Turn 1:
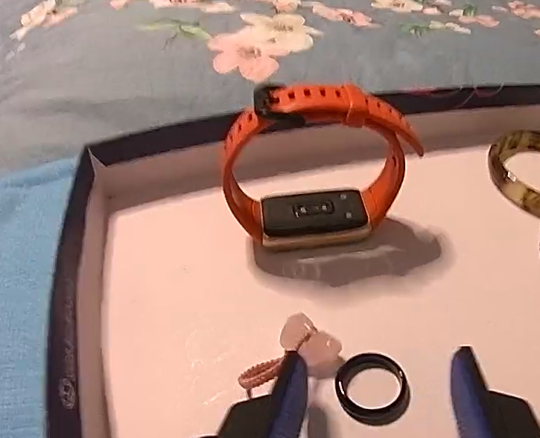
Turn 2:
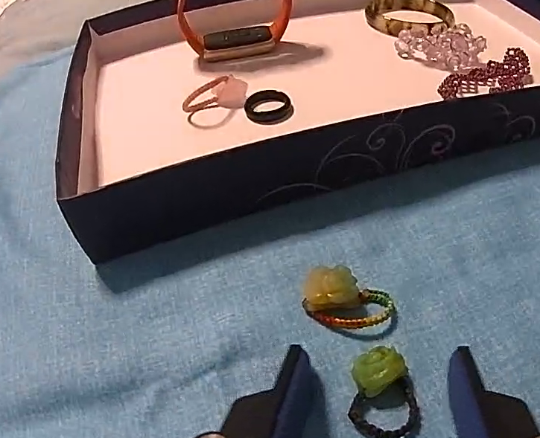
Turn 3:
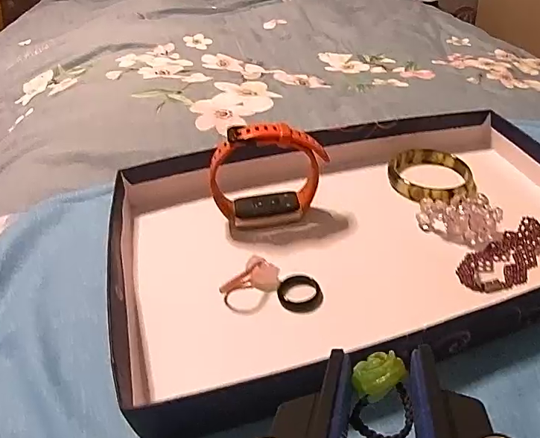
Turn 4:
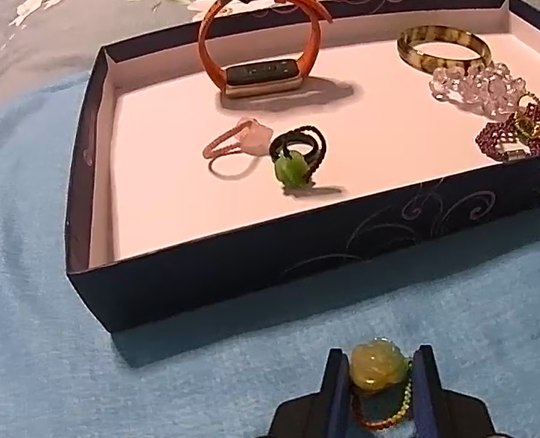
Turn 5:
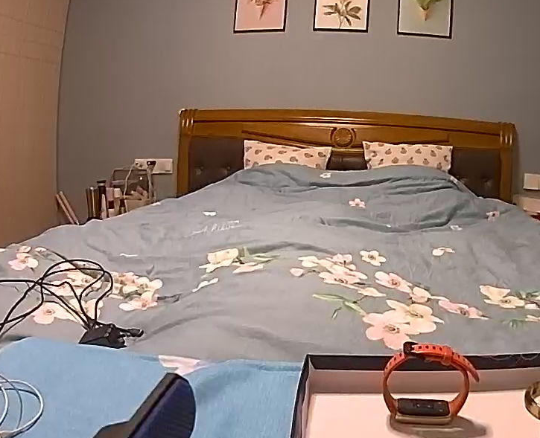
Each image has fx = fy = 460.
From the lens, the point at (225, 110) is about two hundred forty-nine centimetres away.
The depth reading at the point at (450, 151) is two hundred fourteen centimetres.
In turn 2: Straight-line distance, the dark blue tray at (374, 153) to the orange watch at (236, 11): eighteen centimetres.
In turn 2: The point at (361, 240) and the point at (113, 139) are thirteen centimetres apart.
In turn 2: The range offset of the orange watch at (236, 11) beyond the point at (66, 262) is thirteen centimetres.
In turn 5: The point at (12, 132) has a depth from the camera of two hundred thirty-four centimetres.
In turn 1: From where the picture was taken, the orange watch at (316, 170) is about twenty-one centimetres away.
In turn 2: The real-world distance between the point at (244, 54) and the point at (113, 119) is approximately eight centimetres.
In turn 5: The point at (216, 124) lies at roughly two hundred forty-six centimetres from the camera.
